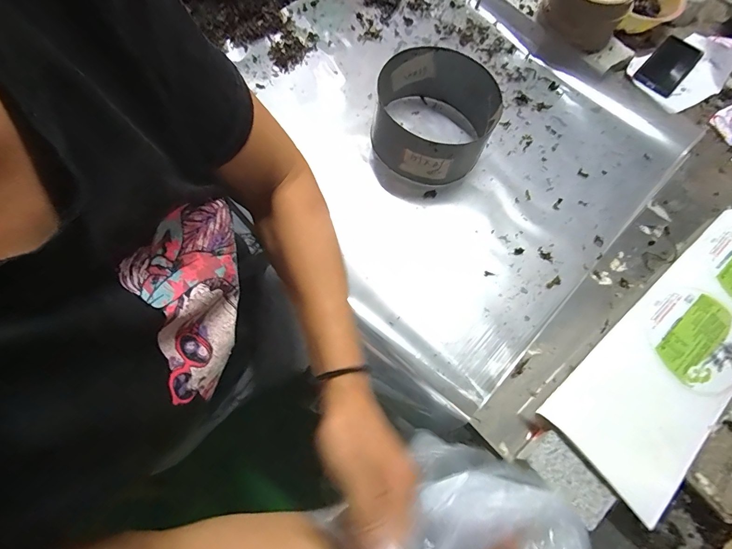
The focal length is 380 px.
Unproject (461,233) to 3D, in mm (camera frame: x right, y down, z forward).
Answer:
(150, -64, 590)

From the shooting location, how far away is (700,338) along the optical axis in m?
0.506

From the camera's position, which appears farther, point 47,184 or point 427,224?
point 427,224

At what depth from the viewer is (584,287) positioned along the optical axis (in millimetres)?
568

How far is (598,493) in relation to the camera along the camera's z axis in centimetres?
43.3

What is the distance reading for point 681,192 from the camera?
642mm

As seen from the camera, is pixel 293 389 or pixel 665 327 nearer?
pixel 665 327

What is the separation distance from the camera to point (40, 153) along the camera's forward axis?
167mm

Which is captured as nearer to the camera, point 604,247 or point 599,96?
point 604,247

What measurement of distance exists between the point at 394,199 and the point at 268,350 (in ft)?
1.000

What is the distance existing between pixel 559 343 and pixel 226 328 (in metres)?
0.449

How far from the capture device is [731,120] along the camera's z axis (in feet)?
2.341

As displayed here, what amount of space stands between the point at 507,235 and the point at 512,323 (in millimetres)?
143

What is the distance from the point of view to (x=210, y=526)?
12.81 inches

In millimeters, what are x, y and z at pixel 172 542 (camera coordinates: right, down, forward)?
(-156, 216, 302)

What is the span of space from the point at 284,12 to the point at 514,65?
45.8cm

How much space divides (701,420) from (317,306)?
20.04 inches

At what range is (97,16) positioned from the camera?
0.591ft

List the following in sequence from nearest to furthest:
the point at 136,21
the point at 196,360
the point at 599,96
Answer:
the point at 136,21 → the point at 196,360 → the point at 599,96

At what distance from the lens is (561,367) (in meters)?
0.516

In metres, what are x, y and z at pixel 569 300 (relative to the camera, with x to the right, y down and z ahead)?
(0.302, 0.039, 0.559)

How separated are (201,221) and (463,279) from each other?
39.1 centimetres

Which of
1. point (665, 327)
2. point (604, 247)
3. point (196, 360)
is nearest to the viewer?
point (196, 360)
